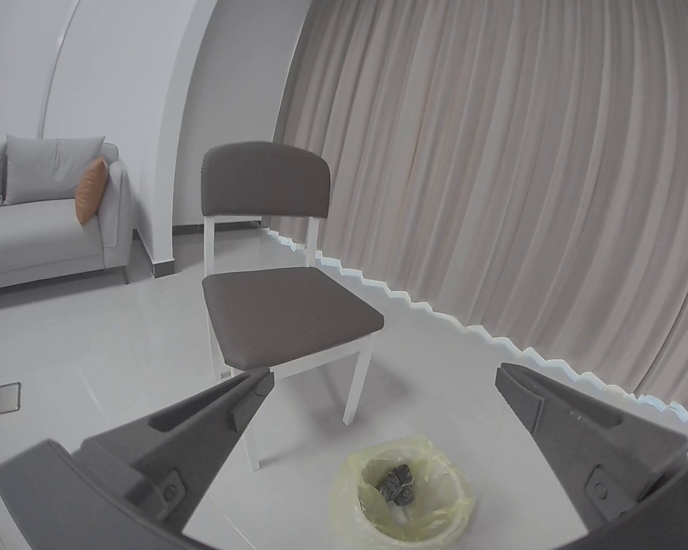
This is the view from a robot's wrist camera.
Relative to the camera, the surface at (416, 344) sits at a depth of 1243 millimeters.
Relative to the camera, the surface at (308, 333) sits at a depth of 503 millimeters.
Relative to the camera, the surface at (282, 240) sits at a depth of 2429 millimeters.
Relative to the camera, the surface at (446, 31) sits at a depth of 1085 millimeters.
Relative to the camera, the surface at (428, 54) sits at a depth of 1208 millimeters.
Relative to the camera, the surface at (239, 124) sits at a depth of 1940 millimeters.
